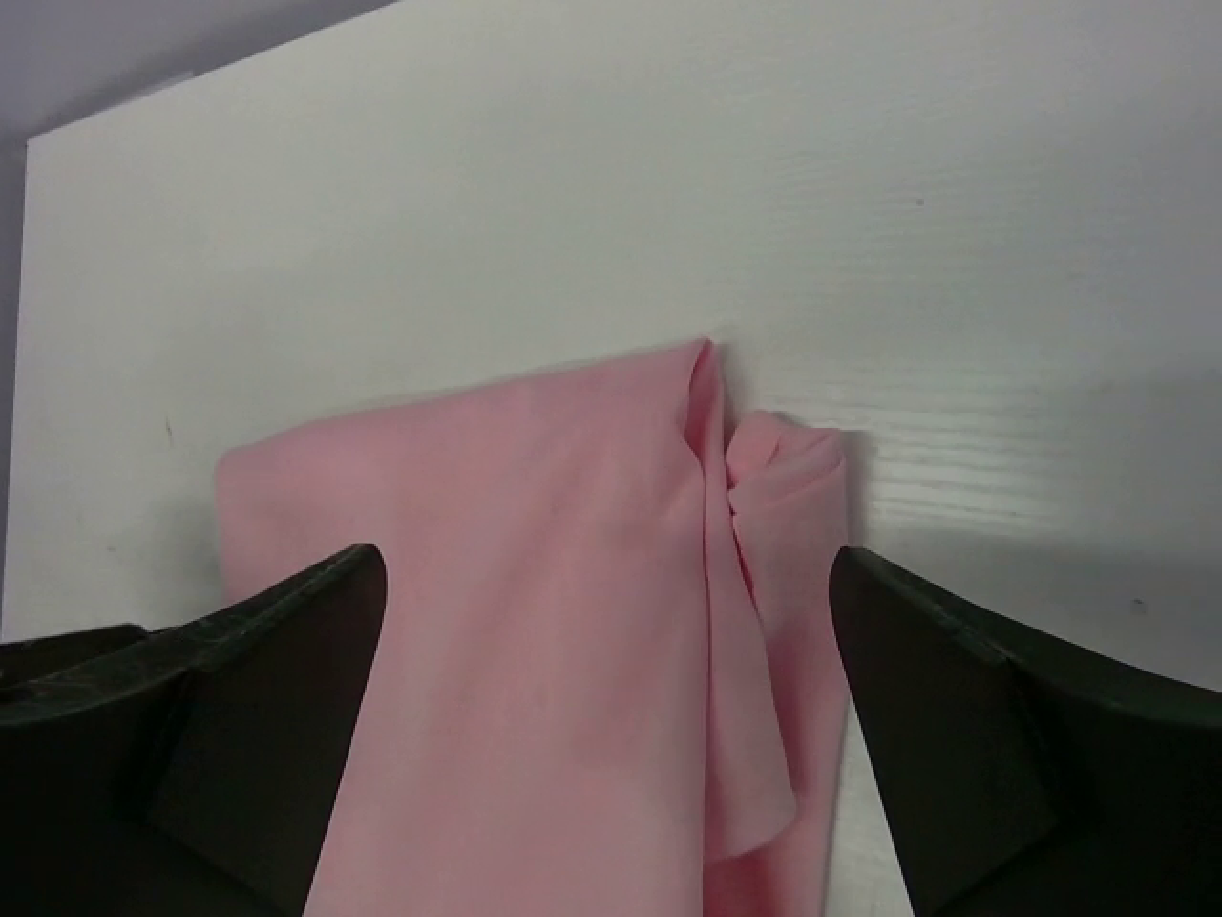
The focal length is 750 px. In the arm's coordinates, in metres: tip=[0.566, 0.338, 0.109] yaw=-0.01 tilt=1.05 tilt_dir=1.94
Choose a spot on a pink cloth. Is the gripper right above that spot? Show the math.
Pink cloth: pixel (600, 726)
Spot straight below the gripper: (742, 536)
Error right in the image ≈ -0.045 m
Error up in the image ≈ -0.059 m
Image right, in the arm's axes = (cos(yaw), sin(yaw)) = (cos(-0.01), sin(-0.01)) = (1.000, -0.010)
Image up, in the arm's axes = (-sin(yaw), cos(yaw)) = (0.010, 1.000)
Move = error right × image right + error up × image up = -0.045 × (1.000, -0.010) + (-0.059) × (0.010, 1.000) = (-0.046, -0.059) m
Goal = tip + move = (0.566, 0.338) + (-0.046, -0.059) = (0.520, 0.279) m
Length of the move = √((-0.046)² + (-0.059)²) = 0.075 m
Lined up (within 0.02 m)? 0.075 ≥ 0.02, so no
